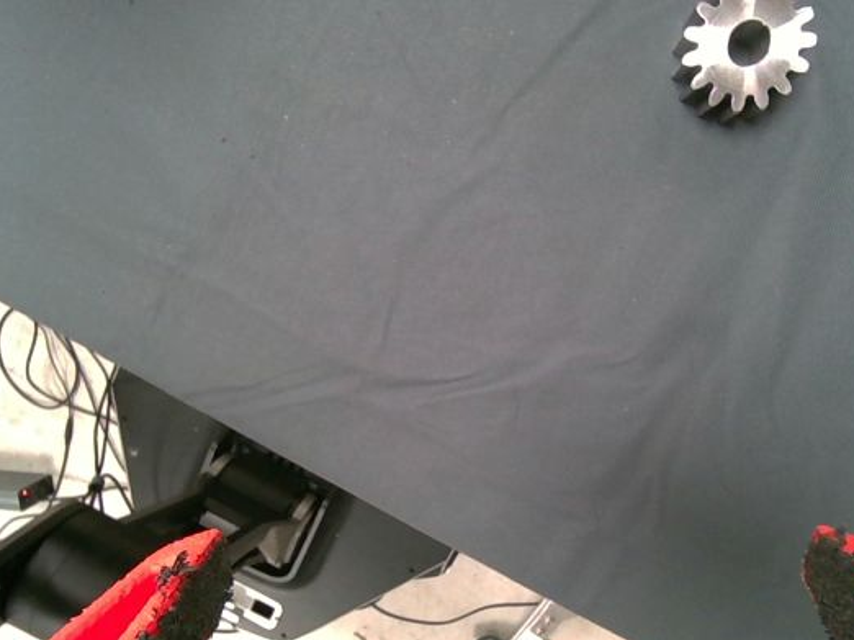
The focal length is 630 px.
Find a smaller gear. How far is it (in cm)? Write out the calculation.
Pixel: (740, 48)
Opposite edges: (681, 59), (805, 59)
Size in the image = 805 - 681 = 124 px
True size ~ 4.9 cm
Distance = focal length * true size / size in the image = 630 * 4.9 / 124 = 24.9 cm
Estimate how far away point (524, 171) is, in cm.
30.2
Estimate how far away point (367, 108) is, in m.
0.30
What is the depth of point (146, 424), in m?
0.97
